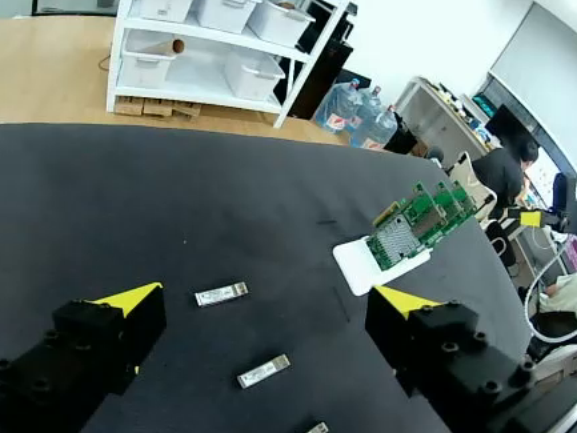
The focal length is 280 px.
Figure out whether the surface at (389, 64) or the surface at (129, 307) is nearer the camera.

surface at (129, 307)

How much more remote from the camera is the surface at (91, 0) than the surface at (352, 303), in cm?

129.4

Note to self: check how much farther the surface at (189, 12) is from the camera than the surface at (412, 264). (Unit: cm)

64.1

